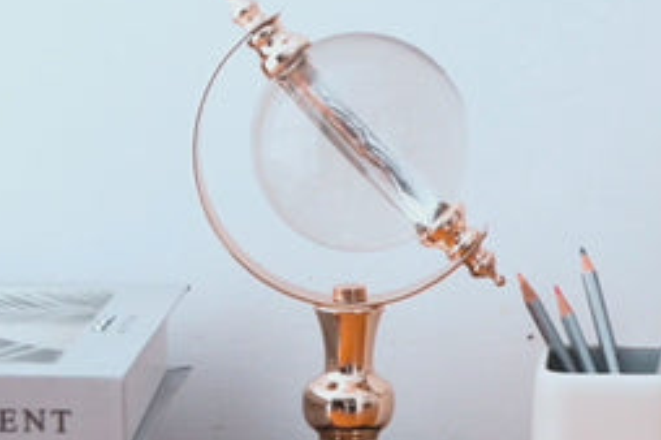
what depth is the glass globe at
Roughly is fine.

It's 4 ft away.

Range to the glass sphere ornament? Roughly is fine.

It's about 4 ft away.

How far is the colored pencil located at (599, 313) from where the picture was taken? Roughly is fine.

Looks like 5 ft.

